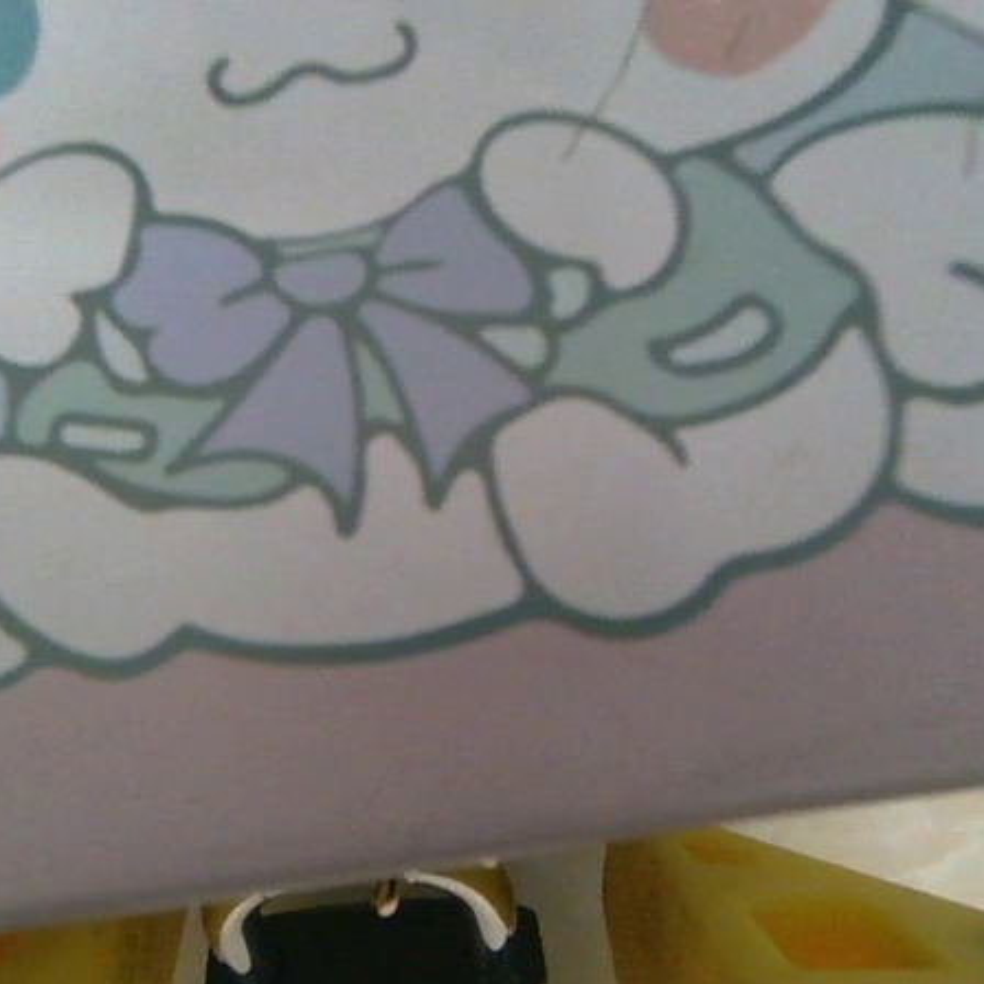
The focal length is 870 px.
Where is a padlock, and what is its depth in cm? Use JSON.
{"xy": [435, 971], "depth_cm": 8.7}
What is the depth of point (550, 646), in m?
0.048
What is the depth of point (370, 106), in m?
0.053
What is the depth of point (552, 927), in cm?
10.7
